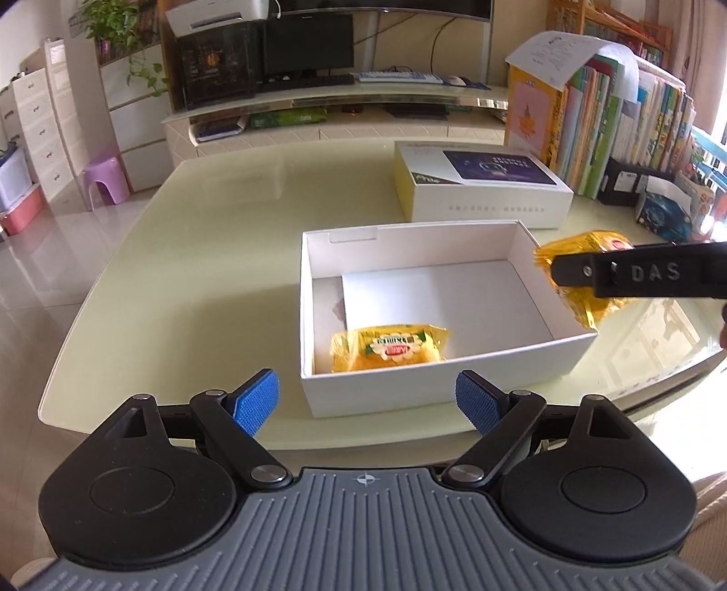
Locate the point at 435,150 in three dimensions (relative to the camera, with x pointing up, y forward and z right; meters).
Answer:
(0.224, 0.491, 0.106)

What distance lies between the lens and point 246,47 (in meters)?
1.107

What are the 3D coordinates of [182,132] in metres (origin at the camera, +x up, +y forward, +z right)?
(0.679, 1.159, -0.789)

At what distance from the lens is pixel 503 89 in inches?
56.06

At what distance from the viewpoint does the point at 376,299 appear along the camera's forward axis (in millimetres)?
349

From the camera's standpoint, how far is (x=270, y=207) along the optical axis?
19.52 inches

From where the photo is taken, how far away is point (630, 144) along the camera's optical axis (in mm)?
449

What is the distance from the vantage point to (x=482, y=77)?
4.825 feet

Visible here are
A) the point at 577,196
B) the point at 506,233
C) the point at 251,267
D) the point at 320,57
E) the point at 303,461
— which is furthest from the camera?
the point at 320,57

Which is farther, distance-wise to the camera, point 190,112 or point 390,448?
point 190,112

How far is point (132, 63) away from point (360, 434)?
5.626 ft

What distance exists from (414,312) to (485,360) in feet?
0.374

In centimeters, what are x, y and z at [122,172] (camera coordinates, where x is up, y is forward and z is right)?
(62.9, 134.0, -128.9)

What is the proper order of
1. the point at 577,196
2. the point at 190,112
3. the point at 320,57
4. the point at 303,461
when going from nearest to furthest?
the point at 303,461
the point at 577,196
the point at 190,112
the point at 320,57

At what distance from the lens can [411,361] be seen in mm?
251

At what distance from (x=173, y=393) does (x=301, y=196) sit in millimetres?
359

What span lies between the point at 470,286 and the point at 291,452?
249 millimetres

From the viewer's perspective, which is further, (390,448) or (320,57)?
(320,57)

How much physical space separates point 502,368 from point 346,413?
13.0 cm

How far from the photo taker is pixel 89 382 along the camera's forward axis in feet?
0.881

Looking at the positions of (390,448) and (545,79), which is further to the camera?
(545,79)

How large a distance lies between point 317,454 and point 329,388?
0.065m

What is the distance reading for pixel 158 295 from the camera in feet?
1.187
